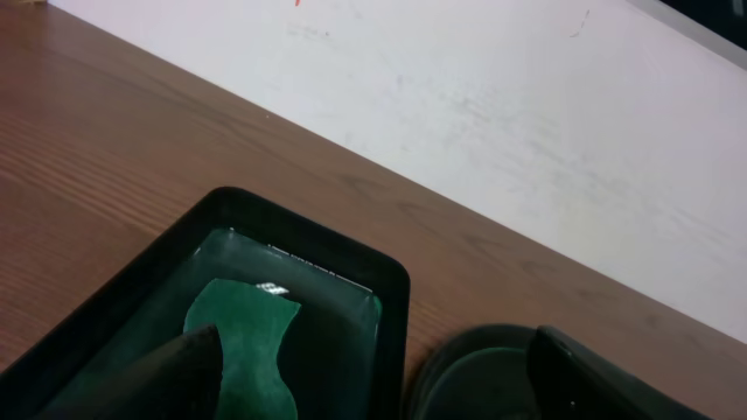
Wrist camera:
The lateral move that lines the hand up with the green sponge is 83 millimetres to the left.
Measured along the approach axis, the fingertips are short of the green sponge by 124 millimetres.
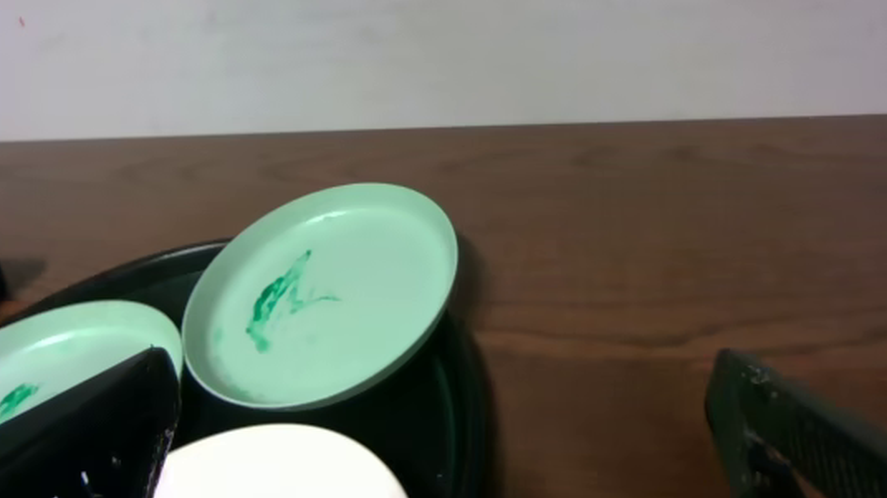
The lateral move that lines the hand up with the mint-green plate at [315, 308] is 79 millimetres to the left.
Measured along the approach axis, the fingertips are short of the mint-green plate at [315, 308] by 218 millimetres.
